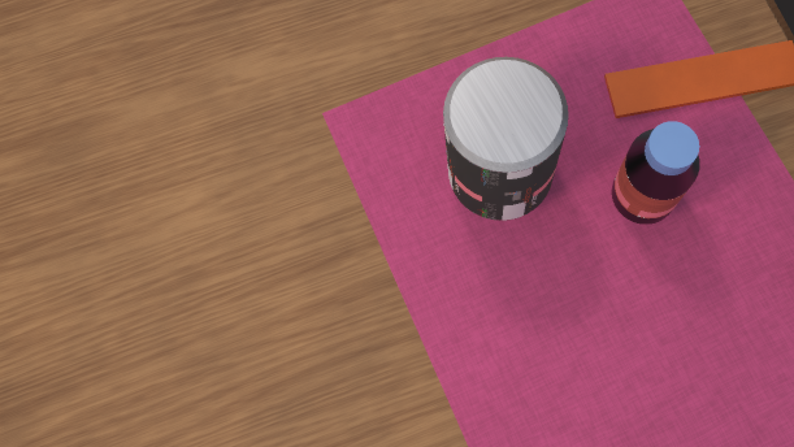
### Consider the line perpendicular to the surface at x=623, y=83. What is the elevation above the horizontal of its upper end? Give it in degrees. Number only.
90

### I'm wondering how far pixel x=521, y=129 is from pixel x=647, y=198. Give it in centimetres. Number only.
10.2

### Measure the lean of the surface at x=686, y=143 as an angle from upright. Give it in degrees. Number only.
90

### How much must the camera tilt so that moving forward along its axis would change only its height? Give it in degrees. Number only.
17

